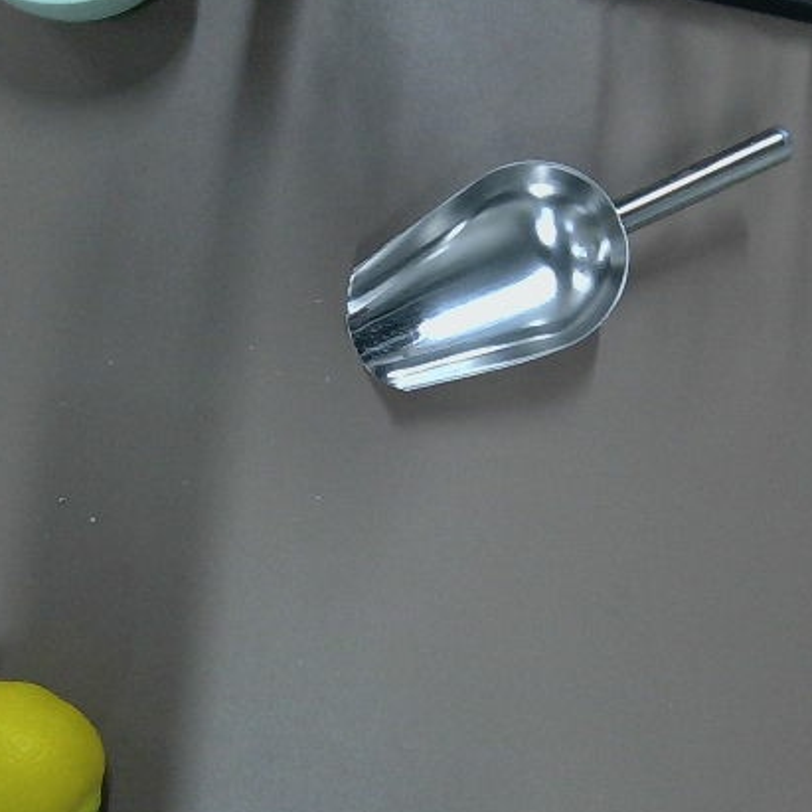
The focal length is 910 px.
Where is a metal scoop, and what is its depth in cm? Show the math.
Pixel: (512, 269)
Edge pixels: (518, 162), (613, 305)
Span in pixels = sqrt((613 - 518)**2 + (305 - 162)**2) = 172 px
Physical span ~ 8.8 cm
Depth = focal length * physical span / span in pixels = 910 * 8.8 / 172 = 46.6 cm
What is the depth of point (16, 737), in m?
0.420
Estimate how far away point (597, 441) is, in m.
0.501
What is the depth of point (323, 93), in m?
0.503
